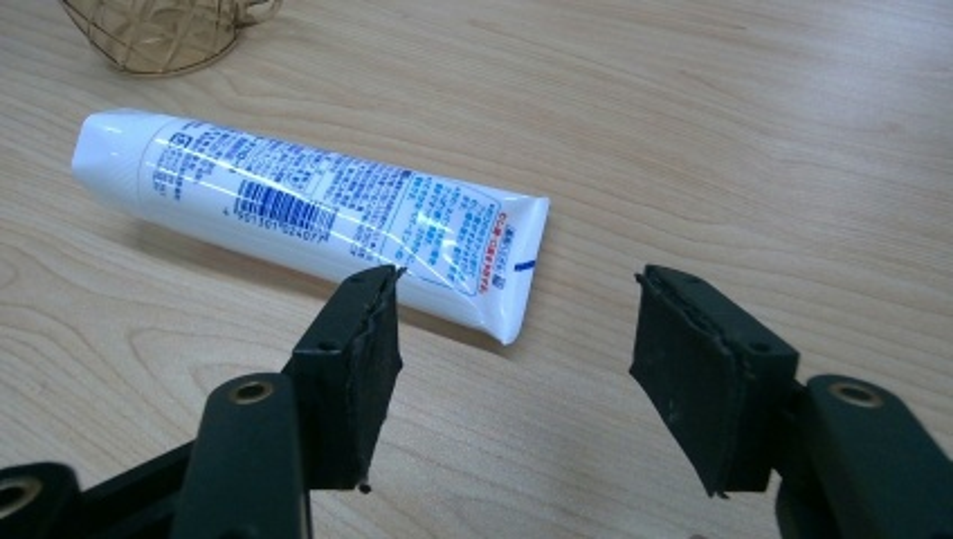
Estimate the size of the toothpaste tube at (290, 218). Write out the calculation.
Physical span ≈ 15.3 cm
Edge pixels: (72, 169), (532, 273)
Apparent span = √((532 - 72)² + (273 - 169)²) = 472 px
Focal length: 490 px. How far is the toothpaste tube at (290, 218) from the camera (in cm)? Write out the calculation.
Distance from the camera = focal length × physical span / apparent span = 490 × 15.3 / 472 = 15.9 cm
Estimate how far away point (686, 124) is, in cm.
22.0
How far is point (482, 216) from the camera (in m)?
0.167
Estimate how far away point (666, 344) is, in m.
0.091
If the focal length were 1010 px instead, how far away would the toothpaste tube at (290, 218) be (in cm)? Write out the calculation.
Distance from the camera = focal length × physical span / apparent span = 1010 × 15.3 / 472 = 32.7 cm
